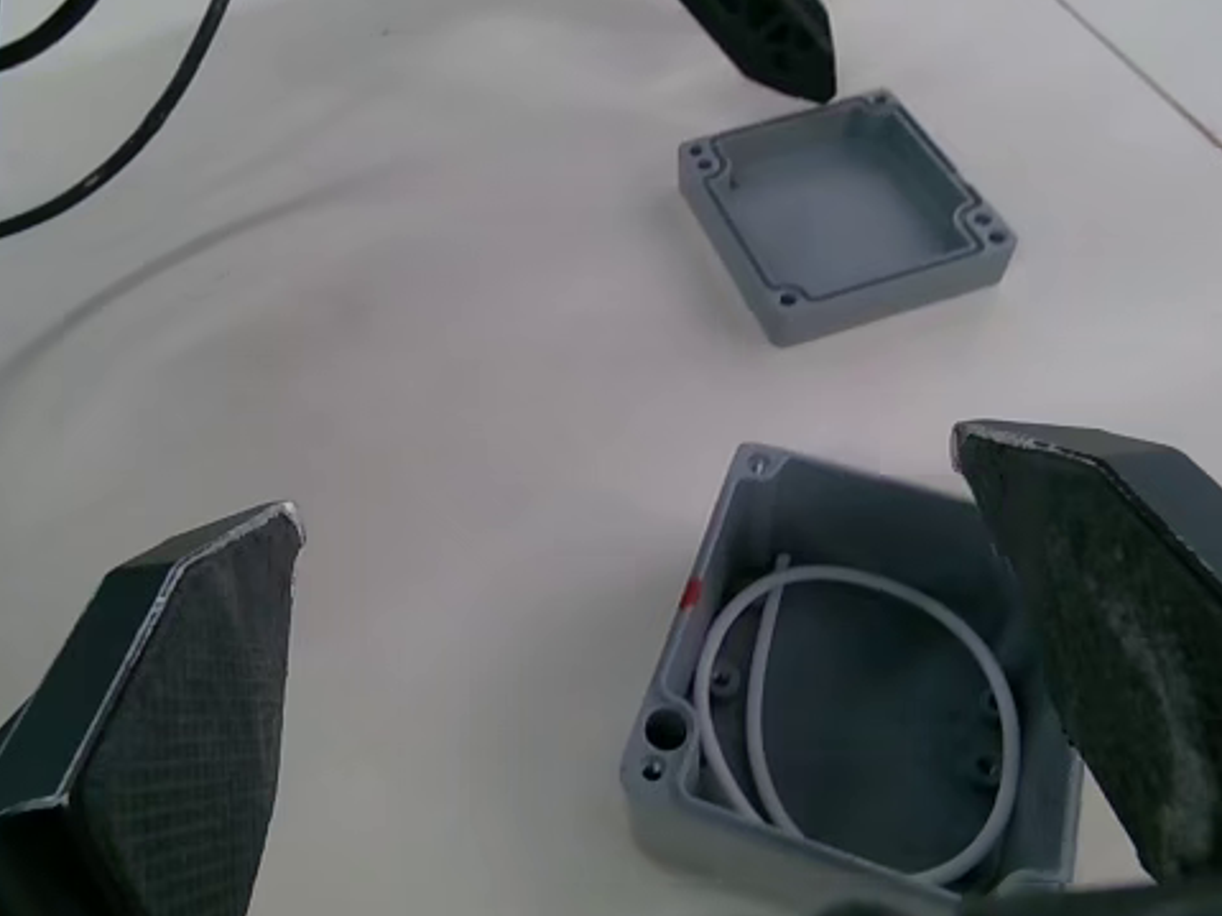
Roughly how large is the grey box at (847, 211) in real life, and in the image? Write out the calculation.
True size: about 7.7 cm
Opposite edges: (719, 250), (961, 177)
Size in pixels = sqrt((961 - 719)^2 + (250 - 177)^2) = 253 px
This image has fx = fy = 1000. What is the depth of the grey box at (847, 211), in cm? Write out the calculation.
Depth = focal length * true size / size in pixels = 1000 * 7.7 / 253 = 30.4 cm
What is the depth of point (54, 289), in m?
0.30
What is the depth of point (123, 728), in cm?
6.5
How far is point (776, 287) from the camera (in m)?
0.27
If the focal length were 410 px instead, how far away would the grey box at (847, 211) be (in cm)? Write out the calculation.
Depth = focal length * true size / size in pixels = 410 * 7.7 / 253 = 12.5 cm
